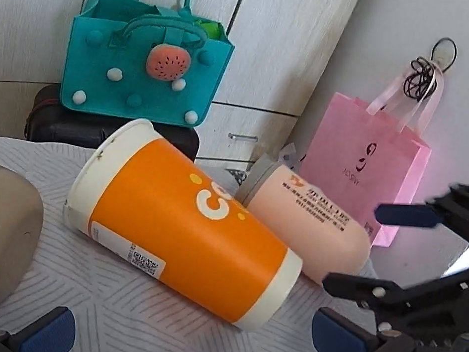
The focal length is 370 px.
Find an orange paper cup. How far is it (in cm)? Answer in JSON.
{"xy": [139, 195], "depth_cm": 20.4}
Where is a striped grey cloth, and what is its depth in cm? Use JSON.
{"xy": [150, 351], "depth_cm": 20.5}
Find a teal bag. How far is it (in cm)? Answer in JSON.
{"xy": [136, 58], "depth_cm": 59.7}
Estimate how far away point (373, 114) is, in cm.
76.6
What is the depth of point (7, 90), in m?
0.733
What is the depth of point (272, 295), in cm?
20.4
